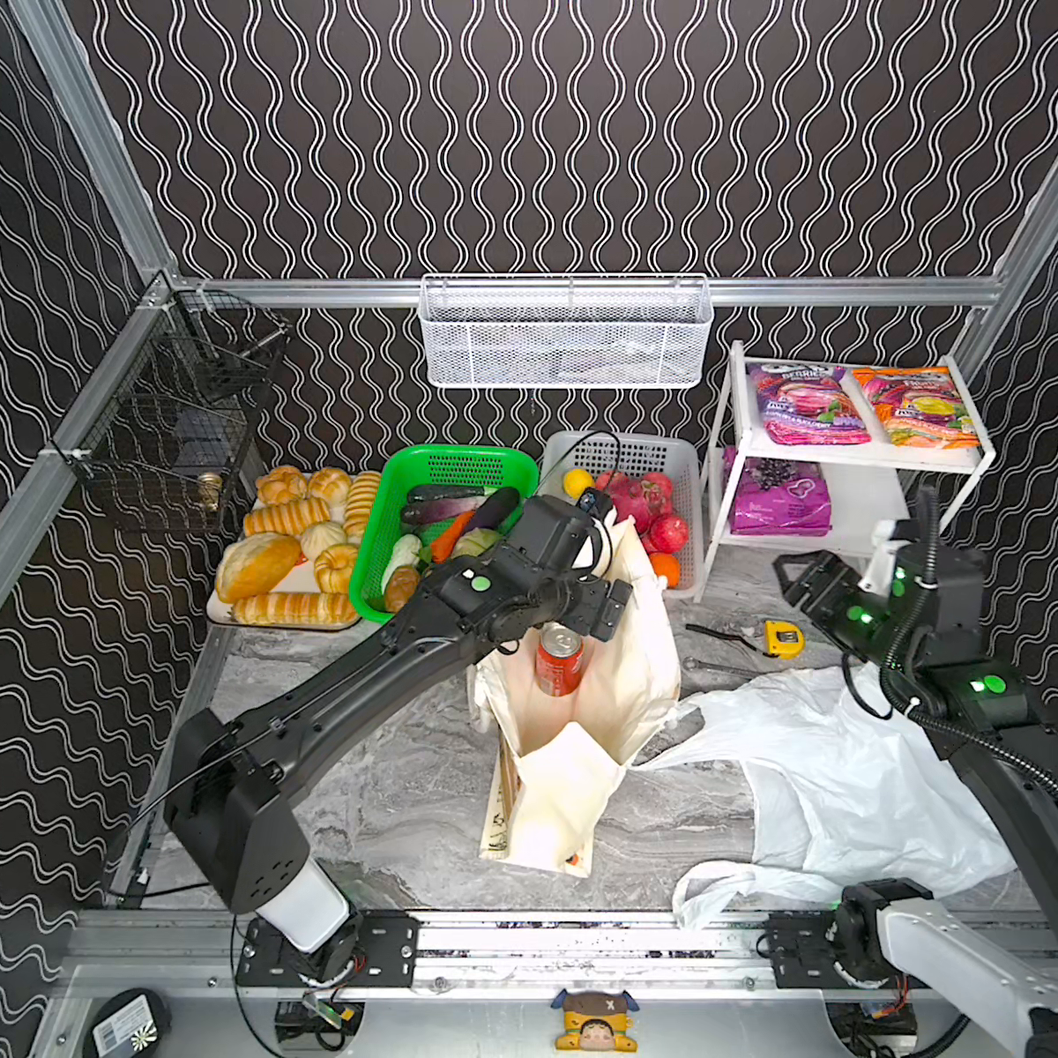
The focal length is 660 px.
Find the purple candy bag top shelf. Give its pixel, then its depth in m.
(803, 406), 0.810 m
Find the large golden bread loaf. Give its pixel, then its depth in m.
(249, 566), 1.044 m
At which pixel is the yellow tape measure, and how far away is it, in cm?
(783, 640), 100.0 cm
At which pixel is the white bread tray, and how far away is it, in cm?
(301, 580), 109.7 cm
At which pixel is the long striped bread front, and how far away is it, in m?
(257, 610), 1.020 m
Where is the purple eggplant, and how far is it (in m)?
(496, 503), 1.156 m
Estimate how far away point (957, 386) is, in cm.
85.0
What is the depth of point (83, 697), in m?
0.788
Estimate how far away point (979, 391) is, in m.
1.020
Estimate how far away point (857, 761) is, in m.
0.880
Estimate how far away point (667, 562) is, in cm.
103.0
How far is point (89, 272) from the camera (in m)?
0.800
